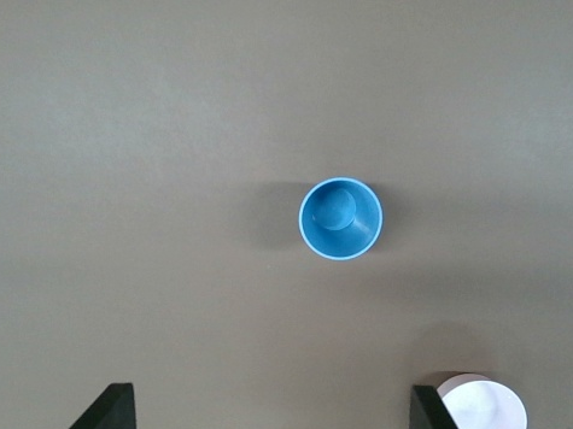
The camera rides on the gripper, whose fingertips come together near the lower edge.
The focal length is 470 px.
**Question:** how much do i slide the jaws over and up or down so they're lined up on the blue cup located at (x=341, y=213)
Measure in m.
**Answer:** Move 0.058 m to the right and 0.054 m up to align with the blue cup located at (x=341, y=213).

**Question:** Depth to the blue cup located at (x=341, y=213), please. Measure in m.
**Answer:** About 0.563 m from the camera.

